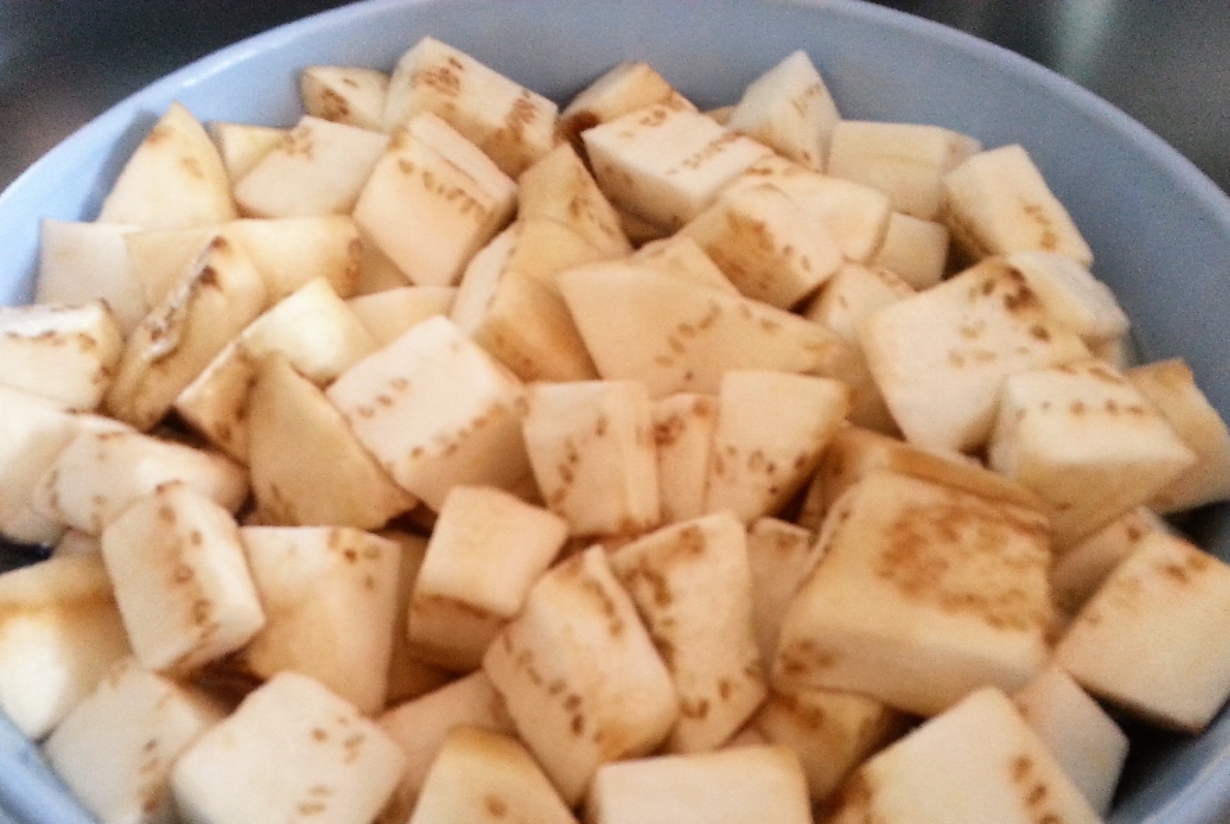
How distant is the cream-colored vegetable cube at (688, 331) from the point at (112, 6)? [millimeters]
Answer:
110 mm
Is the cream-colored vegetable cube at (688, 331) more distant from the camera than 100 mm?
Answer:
yes
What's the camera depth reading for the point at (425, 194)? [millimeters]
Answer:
223 mm
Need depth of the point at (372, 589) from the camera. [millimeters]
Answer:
191 mm
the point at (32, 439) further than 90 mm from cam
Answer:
yes
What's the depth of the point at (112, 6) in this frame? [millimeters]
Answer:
247 mm
